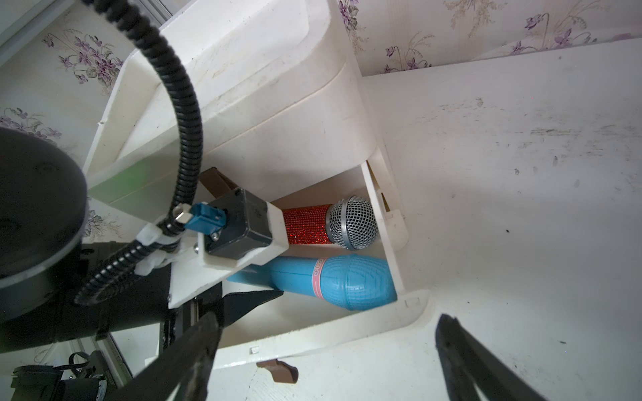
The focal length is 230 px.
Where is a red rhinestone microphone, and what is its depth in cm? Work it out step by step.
Position in the image: (309, 226)
Opposite edges: (306, 207), (307, 244)
Size in the image = sqrt((307 - 306)^2 + (244 - 207)^2) = 37 px
Physical size: about 3.8 cm
Distance = focal length * physical size / size in the image = 230 * 3.8 / 37 = 23.6 cm
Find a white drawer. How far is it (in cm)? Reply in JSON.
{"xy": [313, 333], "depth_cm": 16.1}
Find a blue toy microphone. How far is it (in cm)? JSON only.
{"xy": [347, 281], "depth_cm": 19.3}
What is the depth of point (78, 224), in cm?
10.2
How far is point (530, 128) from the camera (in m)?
0.31
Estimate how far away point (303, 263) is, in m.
0.23
